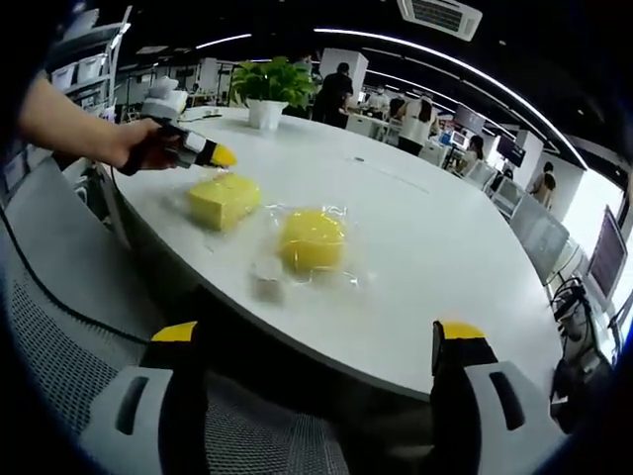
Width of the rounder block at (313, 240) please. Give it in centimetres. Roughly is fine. Around 7 centimetres, I'd say.
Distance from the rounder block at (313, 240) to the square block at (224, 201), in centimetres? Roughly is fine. Somewhere around 13 centimetres.
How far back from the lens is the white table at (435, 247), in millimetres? About 332 millimetres.
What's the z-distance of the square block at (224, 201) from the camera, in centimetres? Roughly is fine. Its depth is about 24 centimetres.
